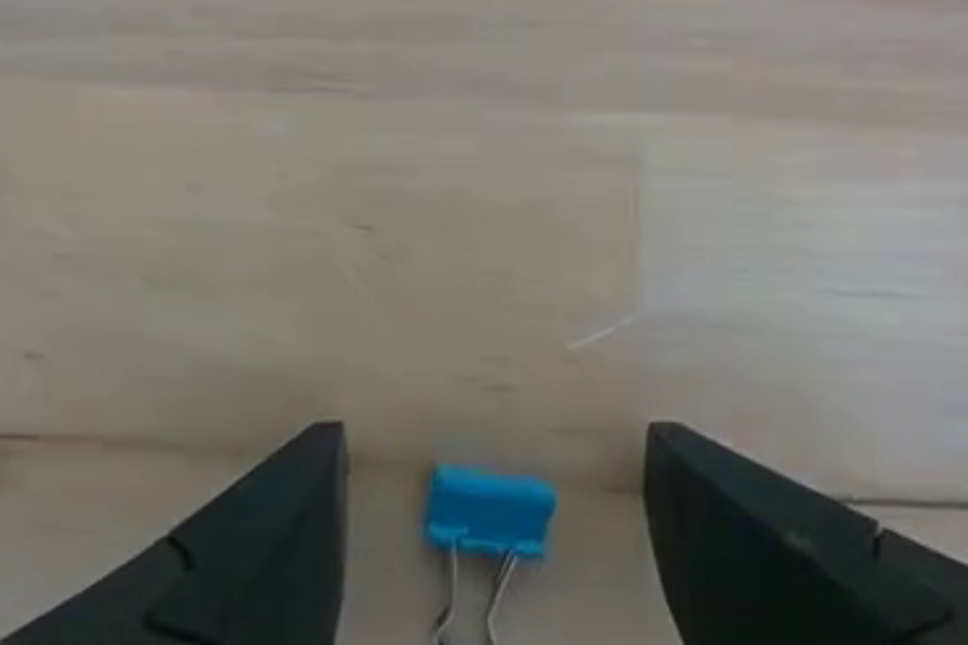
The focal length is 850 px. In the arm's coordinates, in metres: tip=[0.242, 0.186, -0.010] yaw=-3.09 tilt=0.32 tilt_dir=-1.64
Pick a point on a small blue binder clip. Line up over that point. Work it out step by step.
Small blue binder clip: at (486, 509)
Spot straight below the gripper: (519, 453)
Gap right in the picture: about -0.004 m
Gap up in the picture: about -0.006 m
Picture right, in the arm's axes = (cos(yaw), sin(yaw)) = (cos(-3.09), sin(-3.09)) = (-0.999, -0.052)
Picture up, in the arm's axes = (-sin(yaw), cos(yaw)) = (0.052, -0.999)
Move = gap right * picture right + gap up * picture up = -0.004 * (-0.999, -0.052) + (-0.006) * (0.052, -0.999) = (0.004, 0.006) m
Goal = tip + move = (0.242, 0.186) + (0.004, 0.006) = (0.246, 0.192) m
Length of the move = sqrt(0.004^2 + 0.006^2) = 0.007 m
Lined up to begin with (within 0.02 m)? 0.007 < 0.02, so yes
